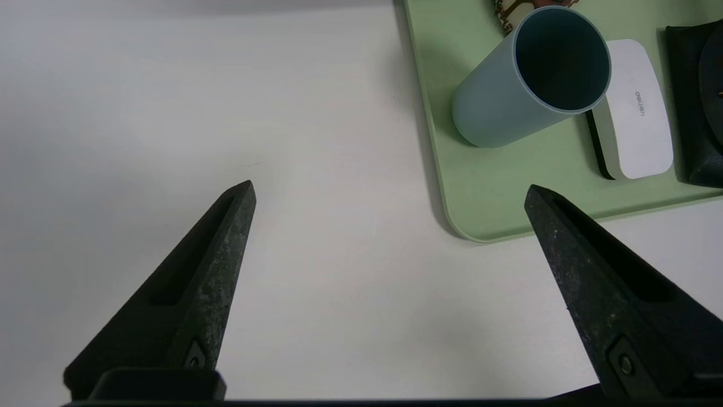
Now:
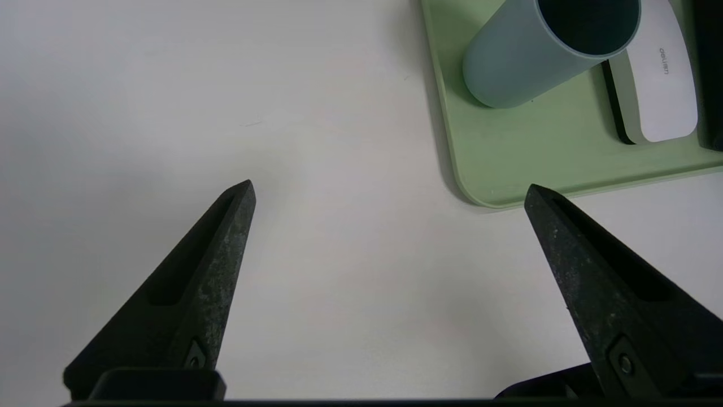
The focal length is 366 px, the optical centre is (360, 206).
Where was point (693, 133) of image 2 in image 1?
[671, 170]
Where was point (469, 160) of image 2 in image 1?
[457, 195]
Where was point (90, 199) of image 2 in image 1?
[97, 234]
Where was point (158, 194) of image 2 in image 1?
[161, 228]
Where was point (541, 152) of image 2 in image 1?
[527, 188]
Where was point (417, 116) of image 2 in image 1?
[408, 154]
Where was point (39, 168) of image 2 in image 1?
[50, 204]
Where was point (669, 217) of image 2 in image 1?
[649, 250]
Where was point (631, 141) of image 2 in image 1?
[612, 177]
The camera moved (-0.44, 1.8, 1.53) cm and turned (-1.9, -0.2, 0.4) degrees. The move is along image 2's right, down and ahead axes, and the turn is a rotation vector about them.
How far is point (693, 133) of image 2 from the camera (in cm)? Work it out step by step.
Match in image 1: (671, 170)
Lens distortion: small
Corrected for the turn = (671, 170) rotated by (1.9, 0.2, -0.4) degrees = (674, 155)
Shift in y = 155 - 133 = 22 px
Pixels from centre = 155 - 206 = -51 px
Depth = (focal length * move down - pixels from centre * move ahead) / shift = (366 * 1.8 - (-51) * 1.53) / 22 = (658.8 - (-78.03)) / 22 = 736.83 / 22 = 33.5 cm
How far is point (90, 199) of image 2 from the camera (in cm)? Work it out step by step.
Match in image 1: (97, 234)
Lens distortion: small
Corrected for the turn = (97, 234) rotated by (1.9, 0.2, -0.4) degrees = (100, 224)
Shift in y = 224 - 199 = 25 px
Pixels from centre = 224 - 206 = 18 px
Depth = (focal length * move down - pixels from centre * move ahead) / shift = (366 * 1.8 - 18 * 1.53) / 25 = (658.8 - 27.54) / 25 = 631.26 / 25 = 25.3 cm
